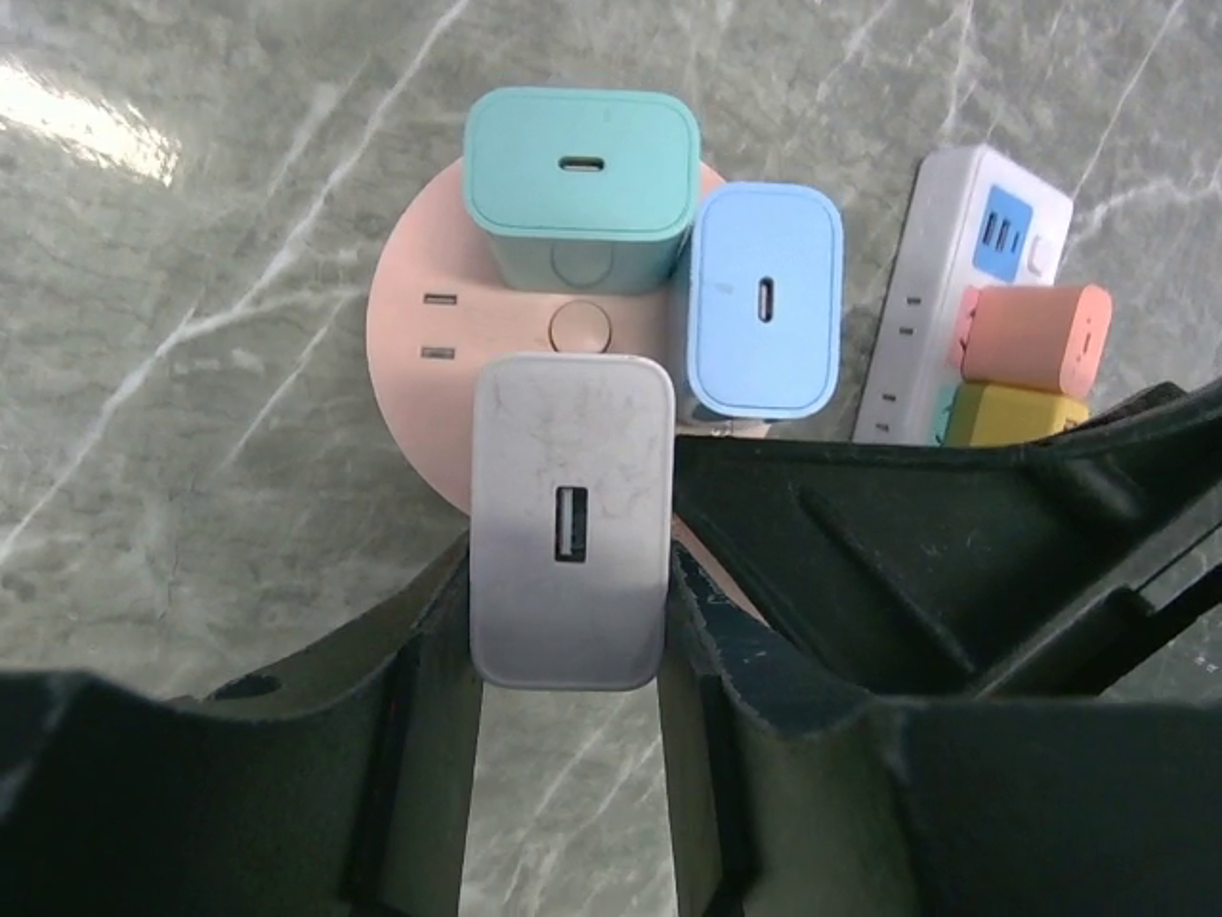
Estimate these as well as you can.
Query: Locate the light blue block at (579, 176) first; is the socket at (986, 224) on its left or right side in the image?
Result: right
Query: In the robot's view, is the light blue block at (579, 176) wider than 0.02 metres? Yes or no?
Result: Yes.
Query: To get to the light blue block at (579, 176), which way along the depth axis does the socket move, closer to the camera or farther from it?
Result: closer
